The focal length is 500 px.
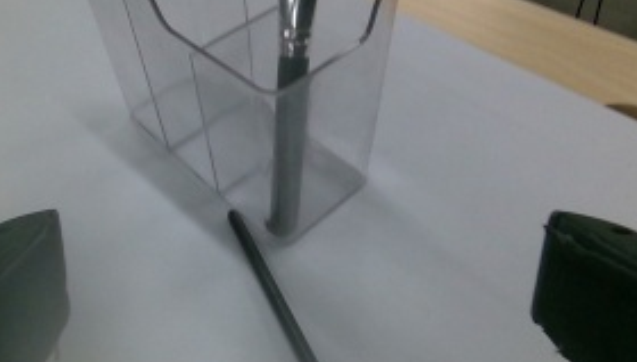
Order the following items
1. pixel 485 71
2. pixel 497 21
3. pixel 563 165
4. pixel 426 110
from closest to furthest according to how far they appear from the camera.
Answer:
pixel 563 165 → pixel 426 110 → pixel 485 71 → pixel 497 21

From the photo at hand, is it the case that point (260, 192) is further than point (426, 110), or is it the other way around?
point (426, 110)

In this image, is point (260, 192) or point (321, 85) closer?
point (321, 85)

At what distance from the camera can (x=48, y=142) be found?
25.0 cm

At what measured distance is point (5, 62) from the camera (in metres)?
0.30

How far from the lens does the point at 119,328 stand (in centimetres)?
18.5

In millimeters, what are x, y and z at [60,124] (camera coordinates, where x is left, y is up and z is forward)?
(144, 32, 259)

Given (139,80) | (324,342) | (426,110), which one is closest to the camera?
(324,342)

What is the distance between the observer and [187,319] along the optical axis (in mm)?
188

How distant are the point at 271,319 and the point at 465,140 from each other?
134mm

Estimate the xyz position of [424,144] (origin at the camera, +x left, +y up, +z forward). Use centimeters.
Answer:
(-5.1, 1.8, 25.3)

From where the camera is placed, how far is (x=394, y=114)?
0.27 metres

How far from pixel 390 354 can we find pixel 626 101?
0.23 meters

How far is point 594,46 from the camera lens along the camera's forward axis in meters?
0.34

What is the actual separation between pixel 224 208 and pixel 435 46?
167 millimetres

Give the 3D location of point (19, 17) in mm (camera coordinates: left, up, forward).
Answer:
(214, 118, 329)

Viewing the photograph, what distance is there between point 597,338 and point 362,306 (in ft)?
0.40

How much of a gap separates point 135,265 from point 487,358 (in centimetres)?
14.3

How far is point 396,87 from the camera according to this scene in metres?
0.28

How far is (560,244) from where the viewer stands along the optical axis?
8.4cm

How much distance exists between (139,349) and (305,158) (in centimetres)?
9.6

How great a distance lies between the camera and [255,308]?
0.19 meters

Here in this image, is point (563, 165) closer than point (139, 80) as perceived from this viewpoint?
No
